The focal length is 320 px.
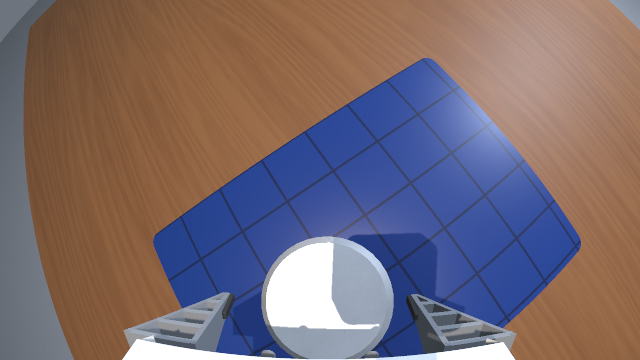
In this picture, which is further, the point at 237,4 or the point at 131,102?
the point at 237,4

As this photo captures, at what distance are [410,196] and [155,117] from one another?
31.2 cm

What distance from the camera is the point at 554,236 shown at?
0.25 meters

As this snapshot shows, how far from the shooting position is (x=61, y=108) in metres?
0.41

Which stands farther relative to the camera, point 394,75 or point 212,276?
point 394,75

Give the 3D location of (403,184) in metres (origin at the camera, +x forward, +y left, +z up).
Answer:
(0.287, -0.077, -0.004)

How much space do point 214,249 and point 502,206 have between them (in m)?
0.28

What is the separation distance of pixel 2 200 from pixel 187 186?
2353mm

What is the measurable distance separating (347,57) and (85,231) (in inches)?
15.19

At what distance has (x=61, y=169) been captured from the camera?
36.2 centimetres

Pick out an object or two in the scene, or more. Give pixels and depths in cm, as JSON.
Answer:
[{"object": "can", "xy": [327, 300], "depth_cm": 16.2}]

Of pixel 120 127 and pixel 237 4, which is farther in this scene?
pixel 237 4

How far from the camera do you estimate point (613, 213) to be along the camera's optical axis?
0.24 metres

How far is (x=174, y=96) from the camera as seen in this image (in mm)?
362

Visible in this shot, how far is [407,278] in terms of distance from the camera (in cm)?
26.1

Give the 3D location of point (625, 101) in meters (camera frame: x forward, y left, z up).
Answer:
(0.275, -0.405, 0.104)

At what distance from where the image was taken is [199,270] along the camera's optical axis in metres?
0.29

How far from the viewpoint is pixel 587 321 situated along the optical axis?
21.5 centimetres
